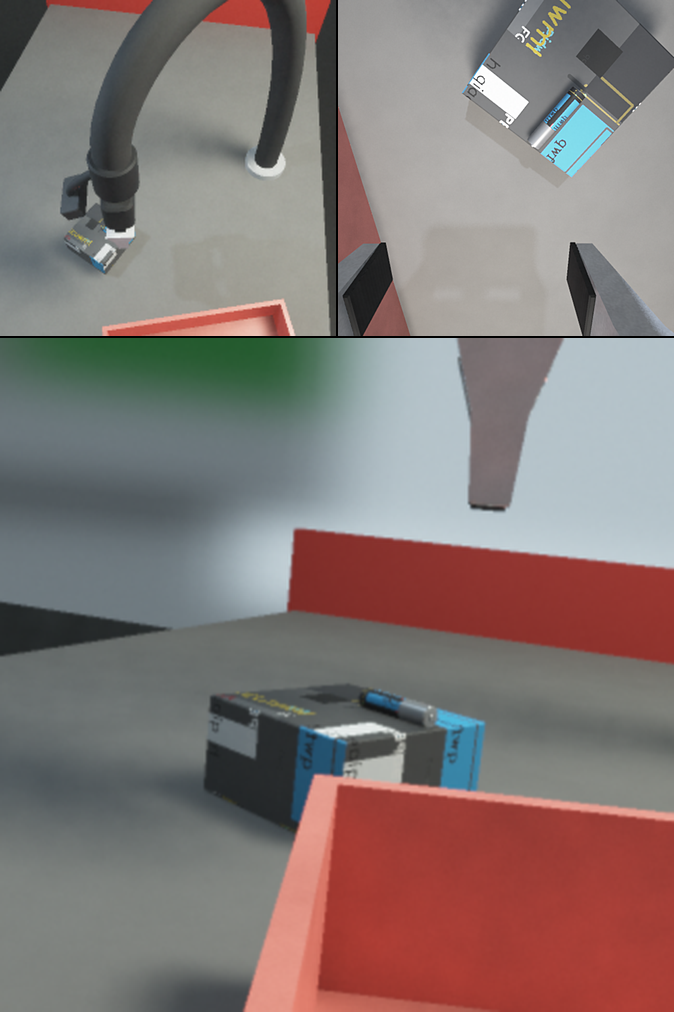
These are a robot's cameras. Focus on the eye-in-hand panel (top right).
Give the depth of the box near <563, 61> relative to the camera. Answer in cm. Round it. 16 cm.
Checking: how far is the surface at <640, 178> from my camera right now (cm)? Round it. 24 cm.
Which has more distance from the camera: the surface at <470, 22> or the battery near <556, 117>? The surface at <470, 22>.
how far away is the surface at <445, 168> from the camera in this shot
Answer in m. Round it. 0.24 m.
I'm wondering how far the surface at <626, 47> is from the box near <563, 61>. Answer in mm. 38 mm.
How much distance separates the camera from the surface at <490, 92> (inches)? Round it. 7 in.
